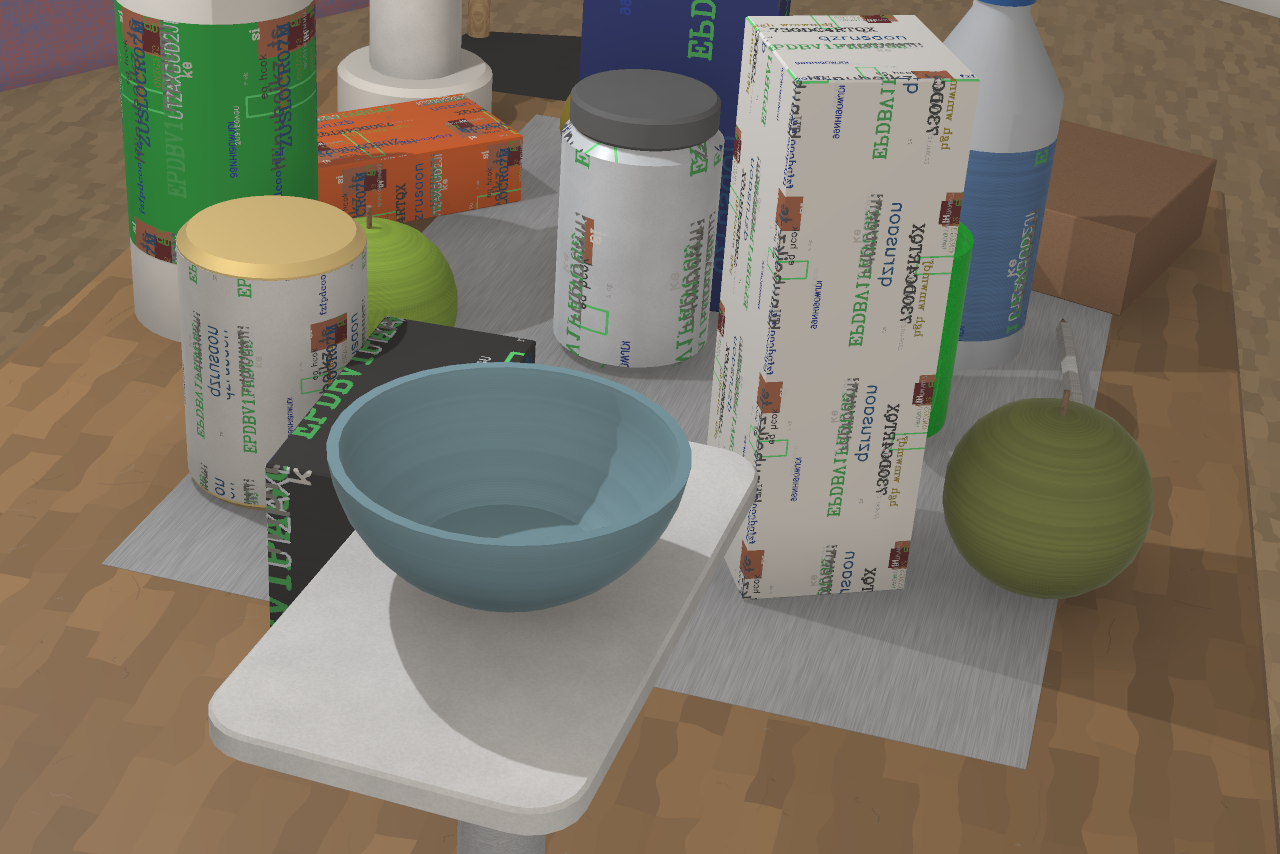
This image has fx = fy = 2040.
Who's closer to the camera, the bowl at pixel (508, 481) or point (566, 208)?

bowl at pixel (508, 481)

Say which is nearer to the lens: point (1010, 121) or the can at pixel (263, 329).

can at pixel (263, 329)

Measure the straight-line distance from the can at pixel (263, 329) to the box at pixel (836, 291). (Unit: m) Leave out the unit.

0.221

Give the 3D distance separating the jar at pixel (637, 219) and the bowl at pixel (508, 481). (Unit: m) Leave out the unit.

0.370

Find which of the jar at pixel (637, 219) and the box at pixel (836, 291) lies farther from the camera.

jar

